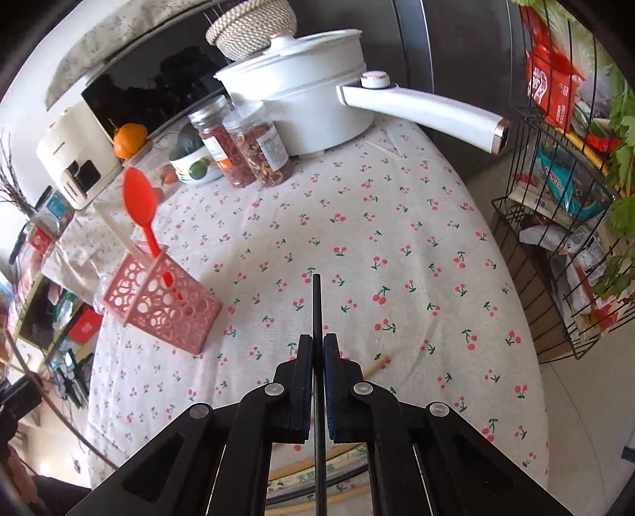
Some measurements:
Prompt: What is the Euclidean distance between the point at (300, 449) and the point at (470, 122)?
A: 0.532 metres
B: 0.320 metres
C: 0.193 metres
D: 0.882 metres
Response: B: 0.320 metres

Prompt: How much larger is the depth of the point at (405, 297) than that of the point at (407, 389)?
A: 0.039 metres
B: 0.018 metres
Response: A: 0.039 metres

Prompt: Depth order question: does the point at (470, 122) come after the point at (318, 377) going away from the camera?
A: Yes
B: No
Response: A: Yes

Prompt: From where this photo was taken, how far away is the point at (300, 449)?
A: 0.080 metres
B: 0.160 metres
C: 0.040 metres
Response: B: 0.160 metres

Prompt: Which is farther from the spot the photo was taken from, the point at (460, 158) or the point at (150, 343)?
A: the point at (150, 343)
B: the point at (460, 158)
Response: B: the point at (460, 158)

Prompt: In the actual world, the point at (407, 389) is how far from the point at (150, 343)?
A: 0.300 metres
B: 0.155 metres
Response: A: 0.300 metres

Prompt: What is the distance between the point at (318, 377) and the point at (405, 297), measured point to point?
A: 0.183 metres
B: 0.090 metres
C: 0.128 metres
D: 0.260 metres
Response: C: 0.128 metres

